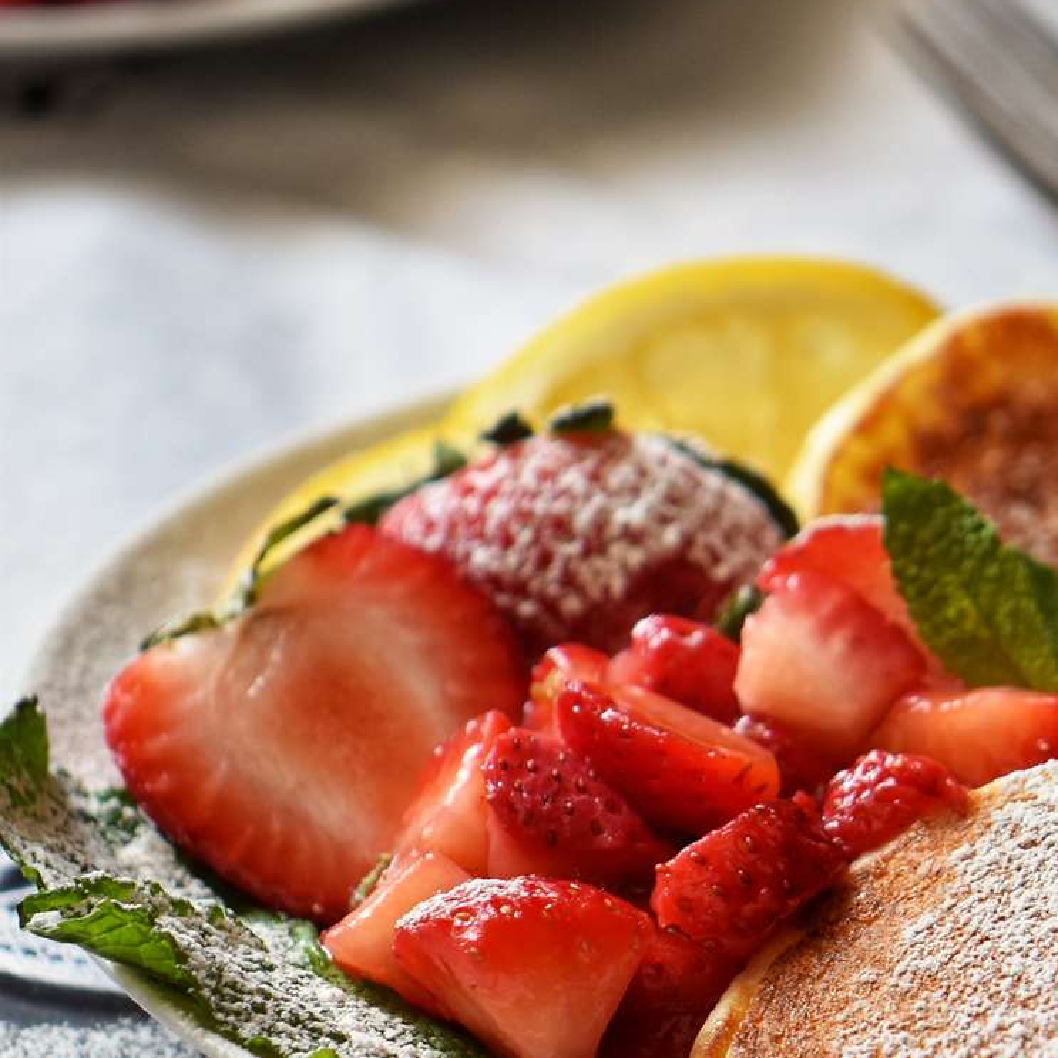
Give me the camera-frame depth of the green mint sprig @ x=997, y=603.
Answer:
Estimated at 16.8 in.
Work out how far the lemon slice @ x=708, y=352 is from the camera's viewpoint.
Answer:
It's roughly 19.2 in from the lens.
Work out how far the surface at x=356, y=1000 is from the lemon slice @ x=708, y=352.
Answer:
Around 4.8 in, point to point.
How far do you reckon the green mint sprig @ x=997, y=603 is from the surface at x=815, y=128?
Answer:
Around 9.2 in, point to point.
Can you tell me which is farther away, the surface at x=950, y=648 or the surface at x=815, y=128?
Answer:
Farther: the surface at x=815, y=128
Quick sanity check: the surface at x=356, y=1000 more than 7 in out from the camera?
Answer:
Yep
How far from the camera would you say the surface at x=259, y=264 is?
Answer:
Maybe 23.4 in.
